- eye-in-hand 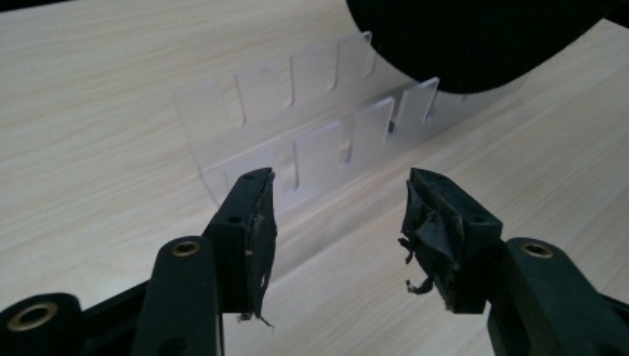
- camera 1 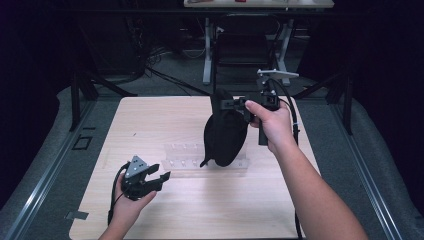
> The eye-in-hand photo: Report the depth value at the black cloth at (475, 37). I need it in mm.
roughly 191 mm
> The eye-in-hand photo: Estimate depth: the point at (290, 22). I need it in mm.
roughly 368 mm
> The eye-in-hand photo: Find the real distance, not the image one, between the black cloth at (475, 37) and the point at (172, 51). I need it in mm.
roughly 275 mm
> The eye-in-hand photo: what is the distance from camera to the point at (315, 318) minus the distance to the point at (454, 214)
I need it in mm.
roughly 109 mm
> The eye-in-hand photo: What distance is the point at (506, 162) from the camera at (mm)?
roughly 260 mm
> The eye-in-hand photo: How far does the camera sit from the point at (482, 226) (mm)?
roughly 73 mm
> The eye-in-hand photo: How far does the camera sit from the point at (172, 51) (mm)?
roughly 321 mm
